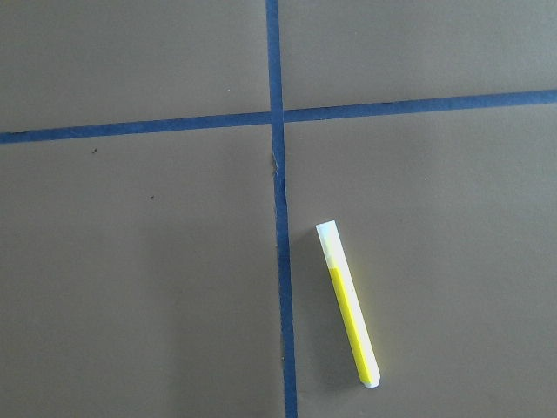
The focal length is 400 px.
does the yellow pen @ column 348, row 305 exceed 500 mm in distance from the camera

No

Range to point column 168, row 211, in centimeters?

About 34.1 cm from the camera.

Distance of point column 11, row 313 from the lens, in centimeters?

It's roughly 35.4 cm from the lens.

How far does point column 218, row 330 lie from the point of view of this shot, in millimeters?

Depth: 337 mm.

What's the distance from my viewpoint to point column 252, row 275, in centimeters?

Roughly 33.4 cm from the viewpoint.

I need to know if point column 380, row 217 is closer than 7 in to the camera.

No

